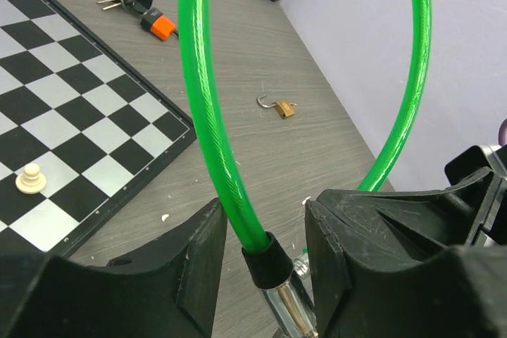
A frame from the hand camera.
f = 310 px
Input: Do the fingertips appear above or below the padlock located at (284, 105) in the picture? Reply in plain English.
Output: In the picture, the fingertips are below the padlock located at (284, 105).
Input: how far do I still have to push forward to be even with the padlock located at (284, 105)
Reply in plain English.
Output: Approximately 37.7 centimetres.
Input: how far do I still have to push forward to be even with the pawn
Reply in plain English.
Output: Approximately 7.8 centimetres.
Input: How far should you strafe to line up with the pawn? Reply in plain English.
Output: Estimate: 20.3 centimetres to the left.
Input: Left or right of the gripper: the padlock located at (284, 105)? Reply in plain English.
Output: Pretty sure it's right.
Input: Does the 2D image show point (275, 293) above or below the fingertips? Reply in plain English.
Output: In the 2D image, point (275, 293) is below the fingertips.
